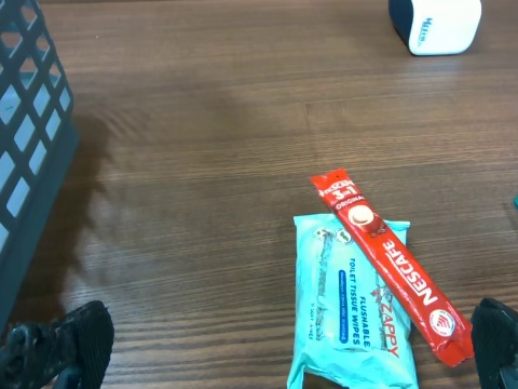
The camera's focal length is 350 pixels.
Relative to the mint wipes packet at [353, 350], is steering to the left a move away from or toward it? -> away from
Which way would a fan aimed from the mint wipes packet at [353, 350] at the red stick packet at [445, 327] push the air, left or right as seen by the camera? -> right
